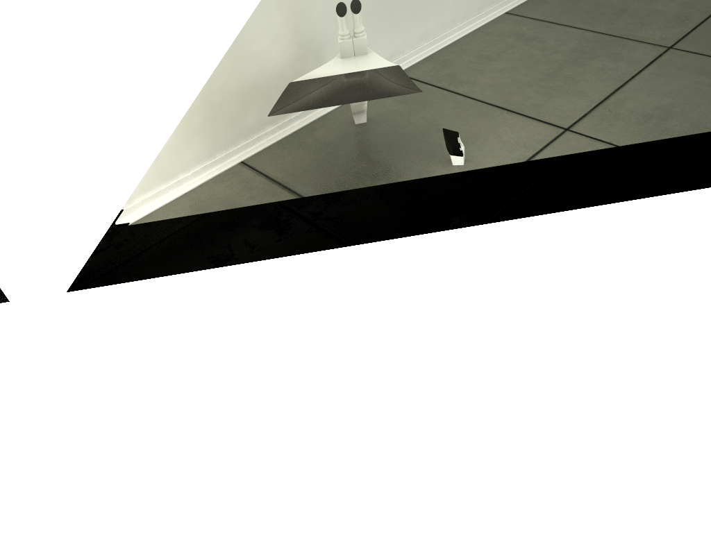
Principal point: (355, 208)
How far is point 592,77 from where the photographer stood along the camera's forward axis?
179 cm

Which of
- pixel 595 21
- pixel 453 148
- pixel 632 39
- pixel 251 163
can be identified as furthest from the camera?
pixel 595 21

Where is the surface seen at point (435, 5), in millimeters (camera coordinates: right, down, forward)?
(260, -664, 2006)

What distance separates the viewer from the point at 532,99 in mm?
1729

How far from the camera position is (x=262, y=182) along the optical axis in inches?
61.4

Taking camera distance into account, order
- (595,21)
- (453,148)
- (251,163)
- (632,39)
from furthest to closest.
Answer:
(595,21), (632,39), (251,163), (453,148)

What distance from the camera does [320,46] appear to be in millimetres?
1731

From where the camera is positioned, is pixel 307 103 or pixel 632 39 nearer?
pixel 307 103

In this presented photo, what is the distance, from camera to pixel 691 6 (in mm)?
2095

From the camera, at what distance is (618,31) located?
2009mm

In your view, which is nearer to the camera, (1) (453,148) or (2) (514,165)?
(1) (453,148)

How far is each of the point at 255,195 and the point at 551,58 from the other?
1.04m

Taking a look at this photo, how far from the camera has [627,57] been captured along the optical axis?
1860 millimetres

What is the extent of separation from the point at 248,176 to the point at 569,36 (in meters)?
1.18

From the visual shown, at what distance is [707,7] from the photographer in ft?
6.81

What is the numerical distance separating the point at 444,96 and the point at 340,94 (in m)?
0.39

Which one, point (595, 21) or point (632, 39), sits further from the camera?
point (595, 21)

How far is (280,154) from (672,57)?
1.20m

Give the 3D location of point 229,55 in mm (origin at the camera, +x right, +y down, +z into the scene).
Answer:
(-315, -384, 1534)

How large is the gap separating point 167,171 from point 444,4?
3.57 feet

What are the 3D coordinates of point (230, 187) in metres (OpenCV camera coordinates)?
(-0.32, -0.05, 1.56)

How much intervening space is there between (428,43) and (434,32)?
1.7 inches

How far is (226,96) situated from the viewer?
1.57 metres
